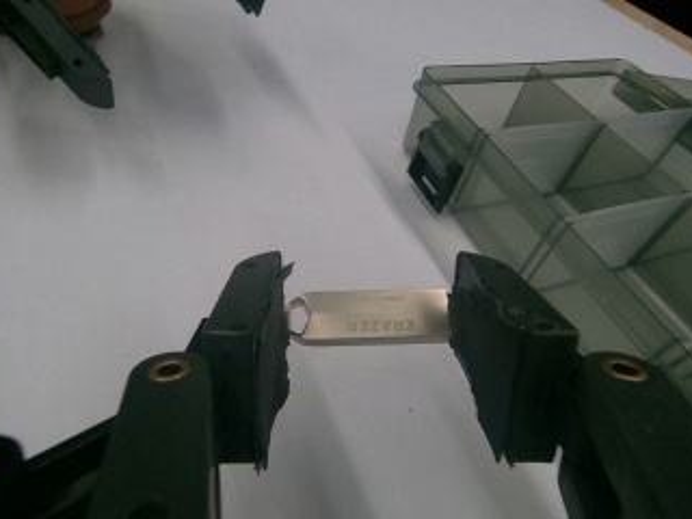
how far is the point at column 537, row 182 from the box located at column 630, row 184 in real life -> 0.037 meters.
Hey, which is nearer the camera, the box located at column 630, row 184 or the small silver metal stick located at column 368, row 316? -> The small silver metal stick.
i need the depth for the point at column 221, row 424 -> 0.071 meters.
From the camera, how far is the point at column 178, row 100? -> 0.237 meters.
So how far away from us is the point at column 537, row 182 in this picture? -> 0.221 meters.
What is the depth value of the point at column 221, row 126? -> 0.228 meters.
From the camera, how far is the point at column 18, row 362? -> 0.136 meters.
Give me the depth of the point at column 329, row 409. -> 0.142 meters.
